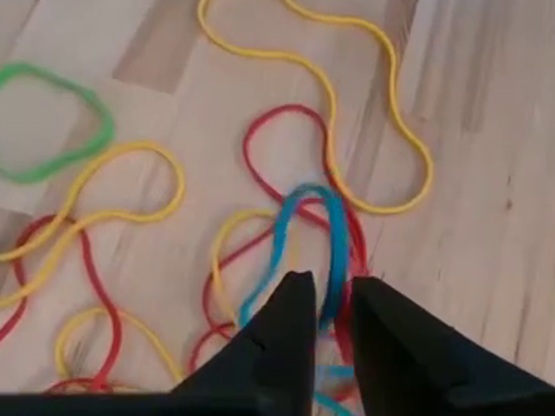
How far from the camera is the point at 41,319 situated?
19.3cm

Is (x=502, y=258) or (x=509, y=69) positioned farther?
(x=509, y=69)

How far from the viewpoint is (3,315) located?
0.636ft

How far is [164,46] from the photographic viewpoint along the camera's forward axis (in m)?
0.223

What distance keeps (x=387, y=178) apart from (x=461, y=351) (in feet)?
0.454

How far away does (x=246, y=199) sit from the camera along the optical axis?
0.660ft

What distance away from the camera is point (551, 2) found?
0.714 feet

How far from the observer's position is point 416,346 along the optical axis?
0.069m

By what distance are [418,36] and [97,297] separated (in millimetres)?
178

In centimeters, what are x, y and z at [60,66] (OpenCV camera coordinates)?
(-10.0, -6.5, 22.4)

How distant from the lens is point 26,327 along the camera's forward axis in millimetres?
192

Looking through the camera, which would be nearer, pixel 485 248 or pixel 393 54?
pixel 485 248

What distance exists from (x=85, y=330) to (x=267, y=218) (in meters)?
0.084

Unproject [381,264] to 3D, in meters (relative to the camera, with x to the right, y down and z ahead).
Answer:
(0.041, 0.022, 0.191)

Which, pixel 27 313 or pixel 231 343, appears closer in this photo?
pixel 231 343

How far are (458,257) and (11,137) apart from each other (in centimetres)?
19.8

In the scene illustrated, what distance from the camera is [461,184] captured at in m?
0.197
